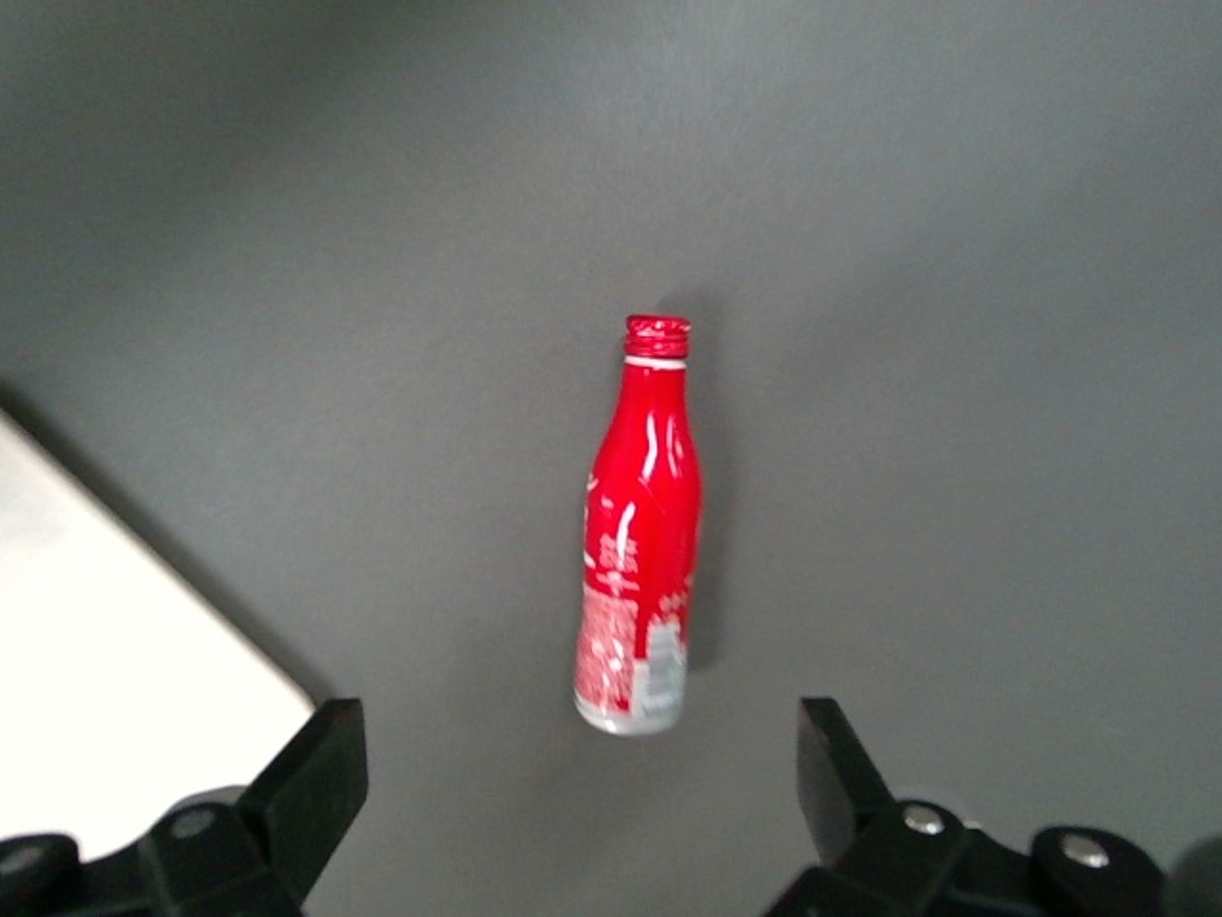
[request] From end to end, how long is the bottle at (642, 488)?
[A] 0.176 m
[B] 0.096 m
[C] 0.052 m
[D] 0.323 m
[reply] A
